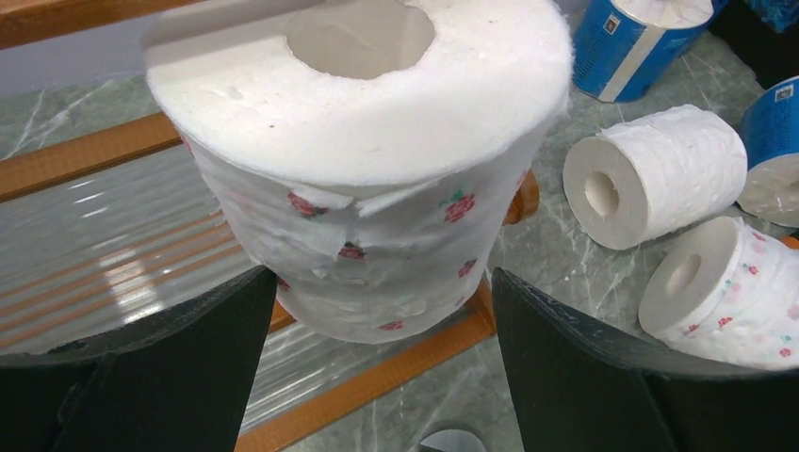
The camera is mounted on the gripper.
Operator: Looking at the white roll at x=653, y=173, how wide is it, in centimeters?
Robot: 9.7 cm
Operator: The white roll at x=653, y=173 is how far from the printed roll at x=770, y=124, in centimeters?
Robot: 17.9 cm
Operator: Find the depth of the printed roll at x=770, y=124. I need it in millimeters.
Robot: 382 mm
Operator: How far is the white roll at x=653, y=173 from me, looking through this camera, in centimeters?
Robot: 31.3 cm
